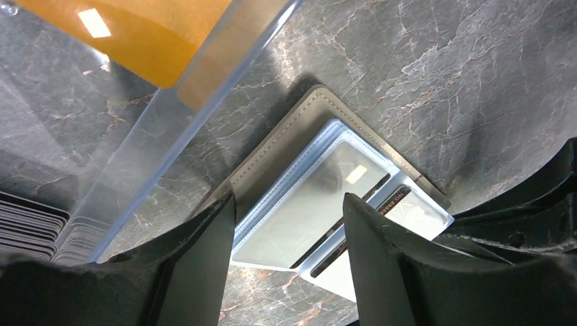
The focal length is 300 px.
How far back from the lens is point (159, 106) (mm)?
117 mm from the camera.
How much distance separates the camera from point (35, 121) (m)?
I'd say 0.106 m.
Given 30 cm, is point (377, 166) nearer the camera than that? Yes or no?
yes
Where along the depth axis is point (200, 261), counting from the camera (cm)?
That's 9.0 cm.
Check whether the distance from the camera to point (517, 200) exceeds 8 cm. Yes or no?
yes
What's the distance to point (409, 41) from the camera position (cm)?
Roughly 13.5 cm.
